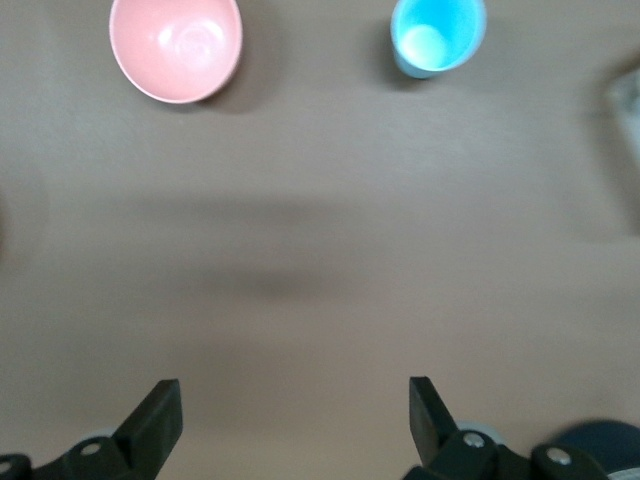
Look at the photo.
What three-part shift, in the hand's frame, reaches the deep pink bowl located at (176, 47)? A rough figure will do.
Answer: 0.15 m to the left, 0.24 m up, 0.30 m forward
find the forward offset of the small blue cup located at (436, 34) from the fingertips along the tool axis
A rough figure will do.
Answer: 0.28 m
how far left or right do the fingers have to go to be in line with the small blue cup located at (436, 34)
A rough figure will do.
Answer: 0.14 m to the right
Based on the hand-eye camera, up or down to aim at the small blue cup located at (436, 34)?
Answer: up
